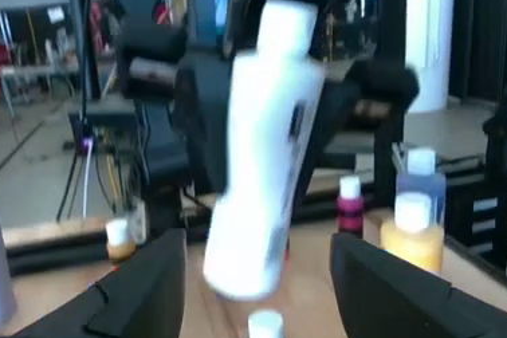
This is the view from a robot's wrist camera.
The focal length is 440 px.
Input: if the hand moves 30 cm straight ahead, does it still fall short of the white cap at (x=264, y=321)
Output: nope
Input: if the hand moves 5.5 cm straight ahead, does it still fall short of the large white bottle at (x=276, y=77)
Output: yep
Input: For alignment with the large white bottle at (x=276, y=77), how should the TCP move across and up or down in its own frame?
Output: 0.018 m to the right / 0.026 m up
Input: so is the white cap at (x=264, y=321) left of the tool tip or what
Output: nope
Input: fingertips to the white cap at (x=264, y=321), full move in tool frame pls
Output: 0.023 m to the right / 0.161 m down / 0.173 m forward
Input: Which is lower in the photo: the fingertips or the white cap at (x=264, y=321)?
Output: the white cap at (x=264, y=321)
